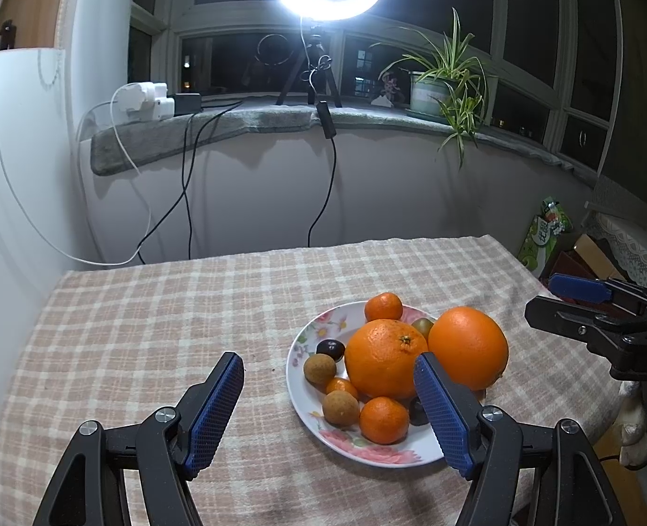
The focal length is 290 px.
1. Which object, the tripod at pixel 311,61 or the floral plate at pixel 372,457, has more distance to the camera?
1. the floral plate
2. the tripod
2
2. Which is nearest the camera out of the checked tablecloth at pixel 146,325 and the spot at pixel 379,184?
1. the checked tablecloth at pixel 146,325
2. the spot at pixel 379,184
1
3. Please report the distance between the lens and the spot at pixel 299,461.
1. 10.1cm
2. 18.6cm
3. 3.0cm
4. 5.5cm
2
